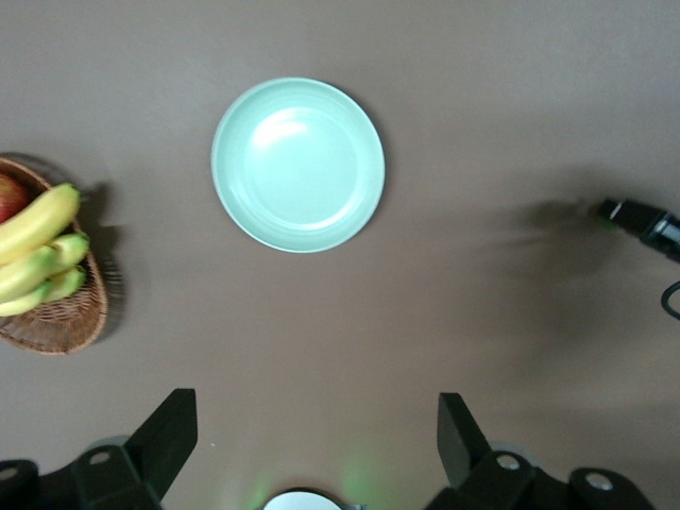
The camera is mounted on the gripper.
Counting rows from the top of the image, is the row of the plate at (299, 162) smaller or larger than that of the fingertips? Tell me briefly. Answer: The row number is smaller for the plate at (299, 162).
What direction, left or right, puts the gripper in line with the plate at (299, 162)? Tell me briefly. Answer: Measured against the claw, the plate at (299, 162) lies left.
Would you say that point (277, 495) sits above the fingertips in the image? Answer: No.
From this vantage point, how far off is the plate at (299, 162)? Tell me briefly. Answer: From where the picture was taken, the plate at (299, 162) is about 49.1 cm away.
